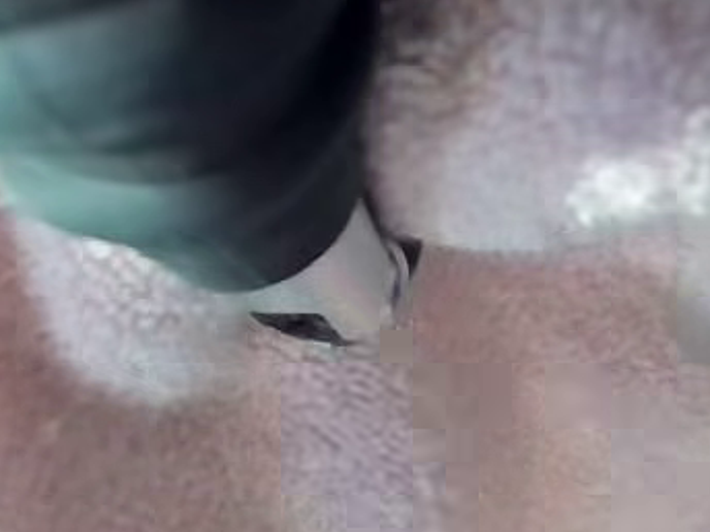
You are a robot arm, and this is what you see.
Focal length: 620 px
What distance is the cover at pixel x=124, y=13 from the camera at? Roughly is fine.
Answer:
4 cm.
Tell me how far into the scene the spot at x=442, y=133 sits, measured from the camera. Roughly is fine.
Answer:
9 cm.
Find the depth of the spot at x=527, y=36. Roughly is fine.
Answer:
8 cm.
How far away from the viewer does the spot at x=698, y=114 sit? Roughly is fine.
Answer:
8 cm.
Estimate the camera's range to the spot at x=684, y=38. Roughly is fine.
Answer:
8 cm.
